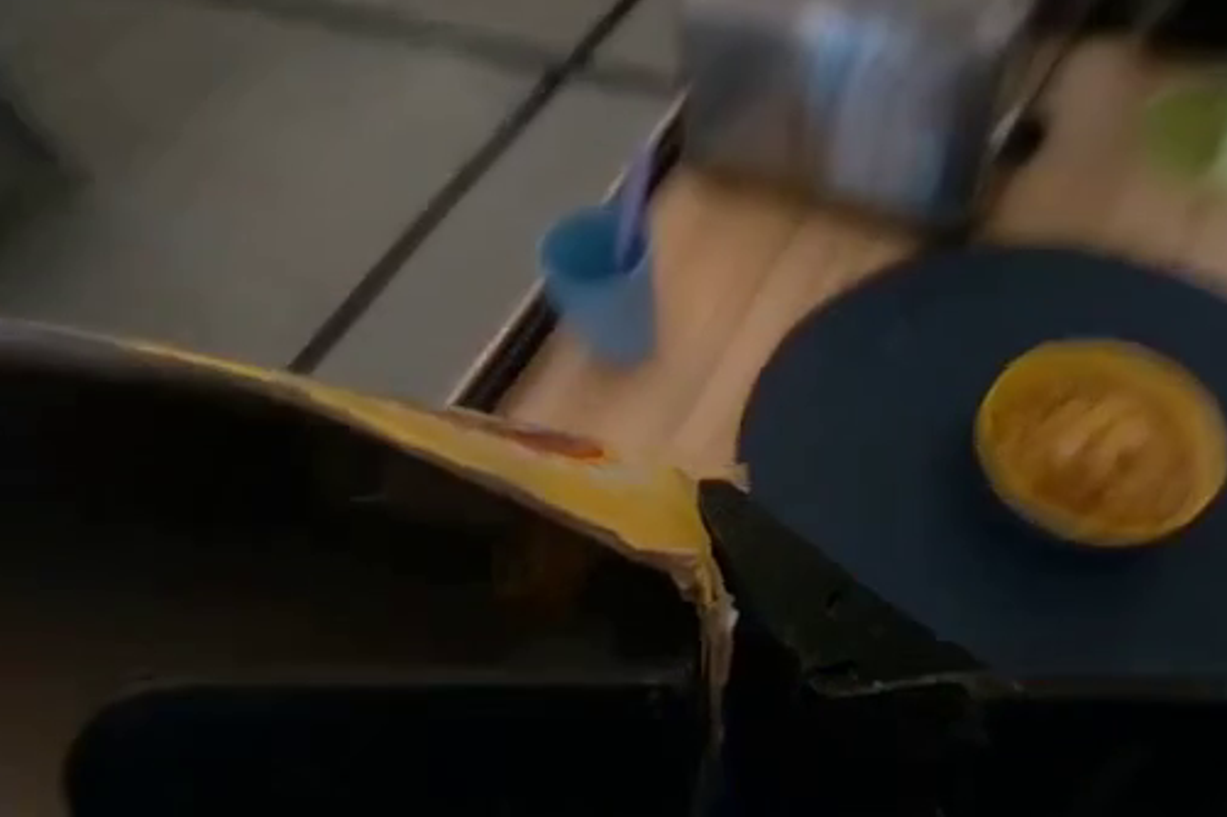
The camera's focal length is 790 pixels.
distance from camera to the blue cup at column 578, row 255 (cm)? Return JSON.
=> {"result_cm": 55.4}
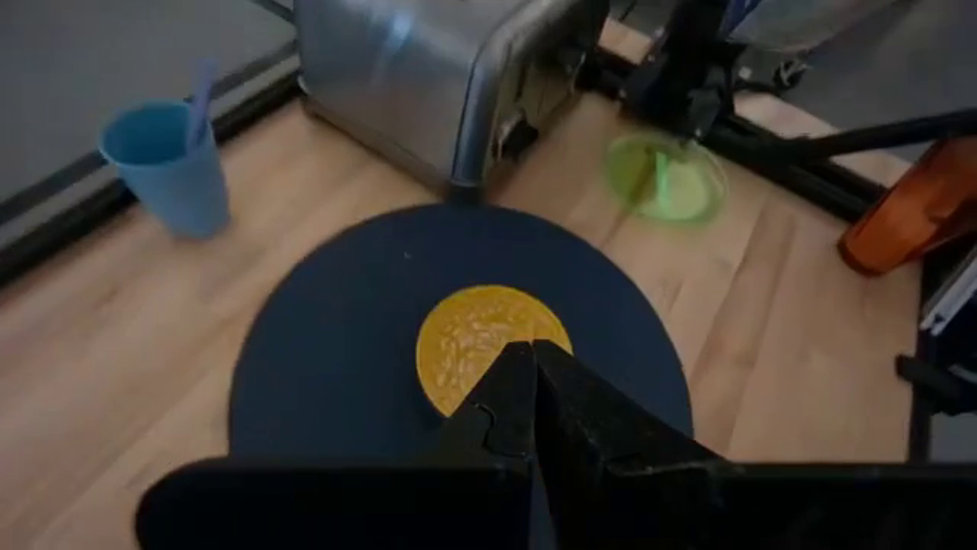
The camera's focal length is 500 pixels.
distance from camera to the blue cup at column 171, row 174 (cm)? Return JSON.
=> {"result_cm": 37.8}
